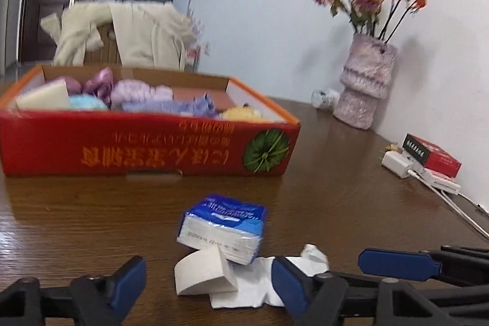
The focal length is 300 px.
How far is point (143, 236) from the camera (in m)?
0.23
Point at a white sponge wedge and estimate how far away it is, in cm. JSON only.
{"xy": [203, 276], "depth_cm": 17.2}
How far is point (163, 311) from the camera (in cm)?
17.6
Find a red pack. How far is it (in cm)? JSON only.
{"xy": [430, 156], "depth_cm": 46.8}
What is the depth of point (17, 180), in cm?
25.2
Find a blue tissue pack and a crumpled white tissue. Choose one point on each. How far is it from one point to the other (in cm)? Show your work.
Blue tissue pack: pixel (223, 225), depth ≈ 18.8 cm
Crumpled white tissue: pixel (244, 290), depth ≈ 19.6 cm
Difference across the image ≈ 4.8 cm
Depth difference = 19.6 − 18.8 = 0.8 cm
Straight-line distance = √(difference across the image² + depth difference²) = √(4.8² + 0.8²) = 4.9 cm
